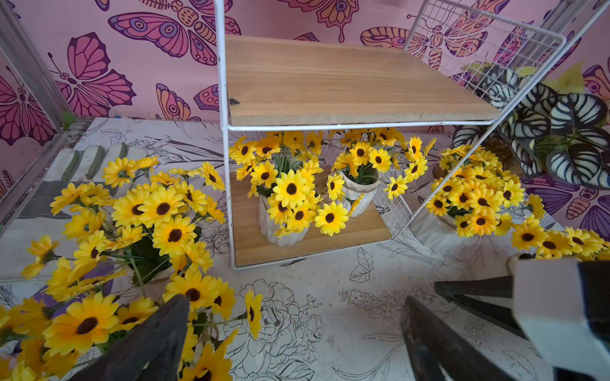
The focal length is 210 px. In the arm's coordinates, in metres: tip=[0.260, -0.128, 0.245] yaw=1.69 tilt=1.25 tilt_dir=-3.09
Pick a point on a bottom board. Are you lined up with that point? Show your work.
Bottom board: at (365, 229)
Going straight down, the gripper lands at: (261, 371)
Offset right in the image ≈ 0.173 m
Offset up in the image ≈ 0.196 m
Image right, in the arm's axes = (cos(yaw), sin(yaw)) = (cos(1.69), sin(1.69)) = (-0.119, 0.993)
Image up, in the arm's axes = (-sin(yaw), cos(yaw)) = (-0.993, -0.119)
Move = offset right × image right + offset up × image up = 0.173 × (-0.119, 0.993) + 0.196 × (-0.993, -0.119) = (-0.215, 0.148) m
Target = tip + move = (0.260, -0.128) + (-0.215, 0.148) = (0.045, 0.020) m
Distance to move = √((-0.215)² + 0.148²) = 0.261 m
Lined up (within 0.02 m)? 0.261 ≥ 0.02, so no
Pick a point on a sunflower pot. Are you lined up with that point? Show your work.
Sunflower pot: at (267, 225)
Going straight down, the gripper lands at: (261, 371)
Offset right in the image ≈ -0.011 m (measured parallel to the ground, though from here the point appears right of the landing spot)
Offset up in the image ≈ 0.160 m
Image right, in the arm's axes = (cos(yaw), sin(yaw)) = (cos(1.69), sin(1.69)) = (-0.119, 0.993)
Image up, in the arm's axes = (-sin(yaw), cos(yaw)) = (-0.993, -0.119)
Move = offset right × image right + offset up × image up = -0.011 × (-0.119, 0.993) + 0.160 × (-0.993, -0.119) = (-0.158, -0.030) m
Target = tip + move = (0.260, -0.128) + (-0.158, -0.030) = (0.102, -0.158) m
Distance to move = √((-0.158)² + (-0.030)²) = 0.161 m
Lined up (within 0.02 m)? 0.161 ≥ 0.02, so no
